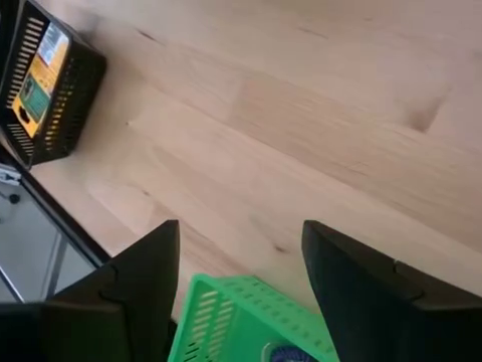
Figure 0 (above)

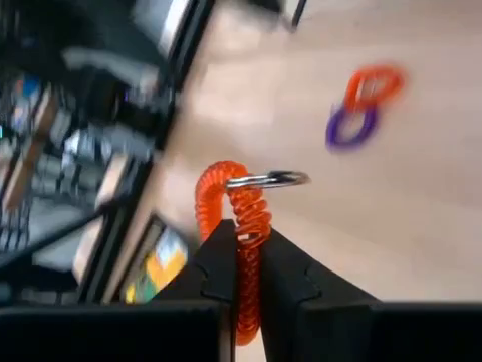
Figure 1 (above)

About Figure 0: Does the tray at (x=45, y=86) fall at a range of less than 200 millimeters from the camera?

no

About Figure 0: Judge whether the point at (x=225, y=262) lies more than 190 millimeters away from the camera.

yes

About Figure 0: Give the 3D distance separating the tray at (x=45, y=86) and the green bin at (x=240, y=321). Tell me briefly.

Straight line: 308 millimeters.

